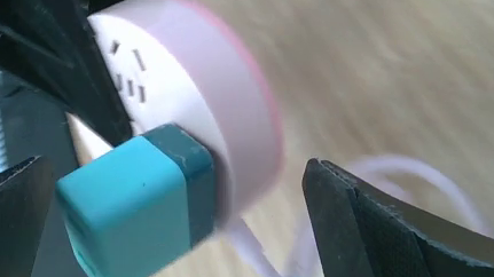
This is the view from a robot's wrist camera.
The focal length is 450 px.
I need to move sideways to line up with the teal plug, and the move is 1 cm left.
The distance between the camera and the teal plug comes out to 12 cm.
